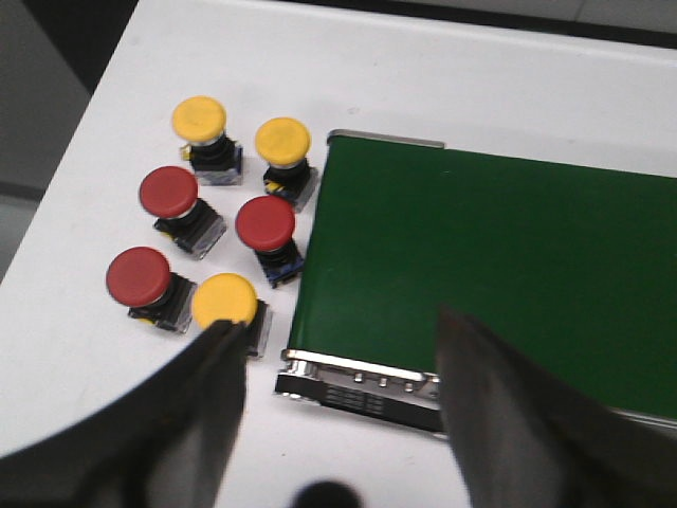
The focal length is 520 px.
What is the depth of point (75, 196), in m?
0.424
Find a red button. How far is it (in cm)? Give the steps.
Pixel: (138, 275)
Edge pixels: (109, 291), (167, 262)
Apparent size = sqrt((167 - 109)**2 + (291 - 262)**2) = 65 px
Real size ~ 3.7 cm
Depth = focal length * real size / apparent size = 520 * 3.7 / 65 = 29.6 cm
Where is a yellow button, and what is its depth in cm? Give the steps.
Pixel: (198, 119)
Edge pixels: (172, 119), (225, 119)
Apparent size = 225 - 172 = 53 px
Real size ~ 3.7 cm
Depth = focal length * real size / apparent size = 520 * 3.7 / 53 = 36.3 cm
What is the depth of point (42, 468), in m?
0.062
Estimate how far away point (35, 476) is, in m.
0.060
